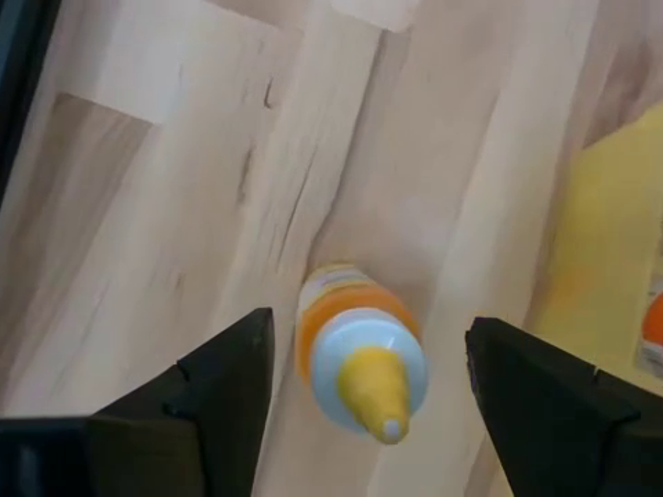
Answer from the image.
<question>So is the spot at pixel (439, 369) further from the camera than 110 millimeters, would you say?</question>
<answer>Yes.</answer>
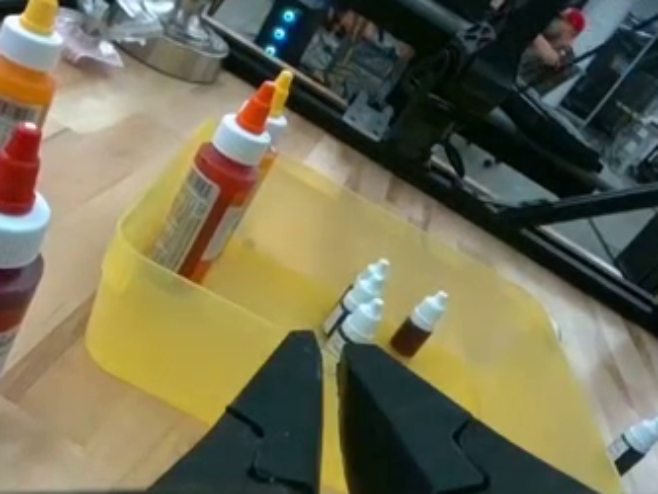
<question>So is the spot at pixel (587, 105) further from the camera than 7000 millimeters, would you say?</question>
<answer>No.</answer>
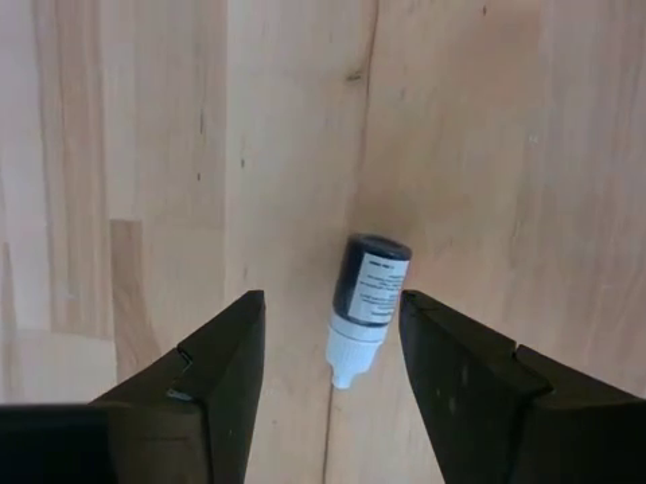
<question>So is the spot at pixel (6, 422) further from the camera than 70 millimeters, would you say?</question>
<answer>No.</answer>
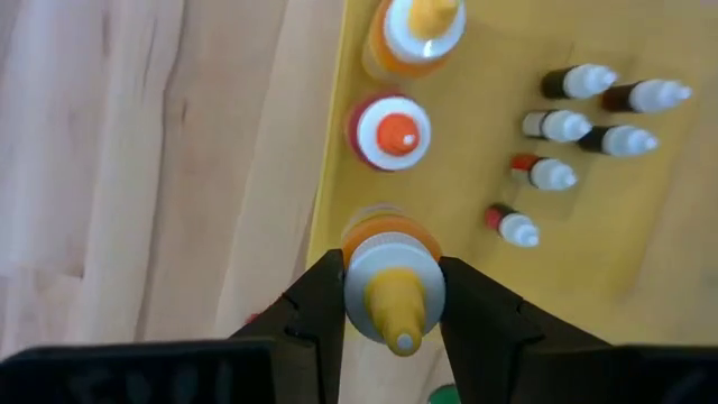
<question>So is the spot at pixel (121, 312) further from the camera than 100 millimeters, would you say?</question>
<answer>Yes.</answer>
